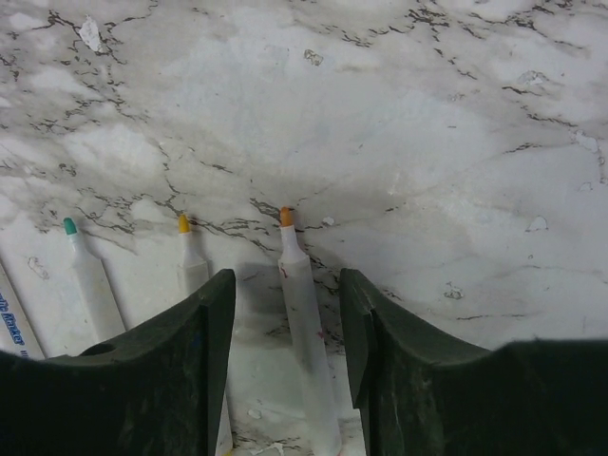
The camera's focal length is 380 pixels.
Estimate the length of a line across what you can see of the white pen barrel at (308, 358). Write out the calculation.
True size ≈ 1.3 cm
Opposite edges: (297, 360), (326, 355)
Size in pixels = √((326 - 297)² + (360 - 355)²) = 29 px
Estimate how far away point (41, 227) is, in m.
0.165
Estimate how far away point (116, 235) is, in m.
0.161
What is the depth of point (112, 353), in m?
0.068
